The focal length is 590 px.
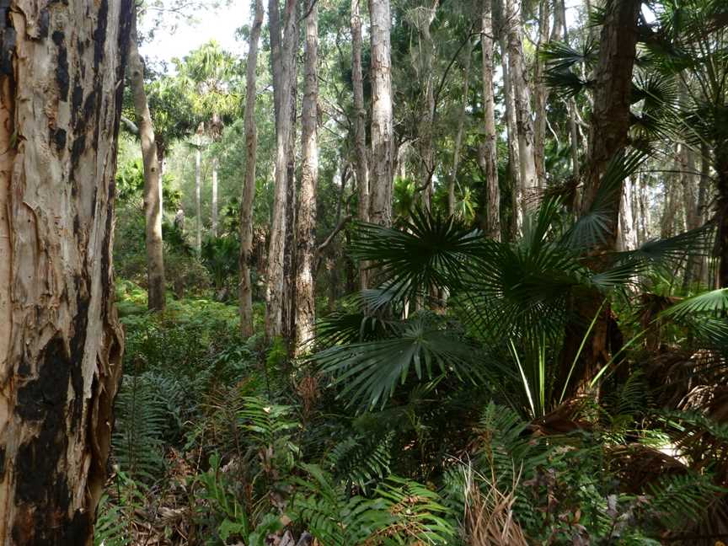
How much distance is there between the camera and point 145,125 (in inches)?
496

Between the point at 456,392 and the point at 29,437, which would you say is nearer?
the point at 29,437

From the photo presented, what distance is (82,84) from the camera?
64.2 inches

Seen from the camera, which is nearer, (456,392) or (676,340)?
(456,392)

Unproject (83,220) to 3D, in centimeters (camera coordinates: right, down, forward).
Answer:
(-78, -15, 165)

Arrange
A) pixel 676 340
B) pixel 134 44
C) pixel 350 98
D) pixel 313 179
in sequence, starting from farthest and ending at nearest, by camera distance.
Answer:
pixel 350 98 → pixel 134 44 → pixel 313 179 → pixel 676 340

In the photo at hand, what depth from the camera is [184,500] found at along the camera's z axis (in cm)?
315

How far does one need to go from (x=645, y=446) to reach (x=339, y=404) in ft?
7.16

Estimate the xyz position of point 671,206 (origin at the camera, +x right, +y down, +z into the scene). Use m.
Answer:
(10.66, -2.32, 20.39)

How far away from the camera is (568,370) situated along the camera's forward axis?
4.51 metres

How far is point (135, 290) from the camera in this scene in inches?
770

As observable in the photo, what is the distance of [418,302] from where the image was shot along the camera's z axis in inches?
237

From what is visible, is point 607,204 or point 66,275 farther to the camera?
point 607,204

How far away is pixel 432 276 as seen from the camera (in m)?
3.93

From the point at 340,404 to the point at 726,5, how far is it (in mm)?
5430

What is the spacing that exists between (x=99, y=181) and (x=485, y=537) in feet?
5.33

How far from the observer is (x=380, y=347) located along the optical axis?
3.51 m

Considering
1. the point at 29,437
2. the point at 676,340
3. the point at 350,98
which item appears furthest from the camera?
the point at 350,98

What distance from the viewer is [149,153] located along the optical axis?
1274 cm

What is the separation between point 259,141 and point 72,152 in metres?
31.2

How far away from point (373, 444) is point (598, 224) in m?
2.38

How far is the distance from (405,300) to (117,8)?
9.45 feet

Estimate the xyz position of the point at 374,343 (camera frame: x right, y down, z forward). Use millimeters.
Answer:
(63, 422, 3531)
